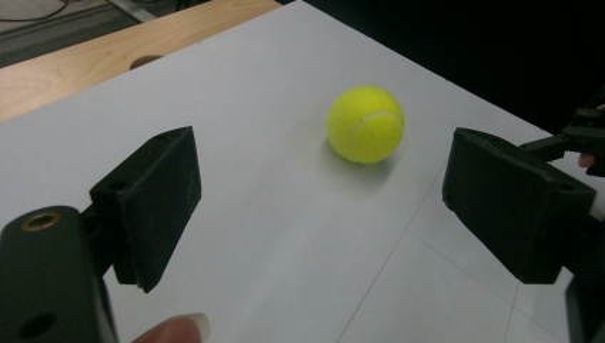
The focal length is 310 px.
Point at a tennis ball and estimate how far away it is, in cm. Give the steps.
Position in the image: (365, 117)
Endpoints: (327, 125), (404, 125)
Span in the image = 404 - 327 = 77 px
Actual span ~ 6.3 cm
Distance from the camera = focal length * actual span / span in the image = 310 * 6.3 / 77 = 25.4 cm
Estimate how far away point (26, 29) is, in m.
1.38
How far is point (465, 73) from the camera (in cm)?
82.2
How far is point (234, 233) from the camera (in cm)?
22.2
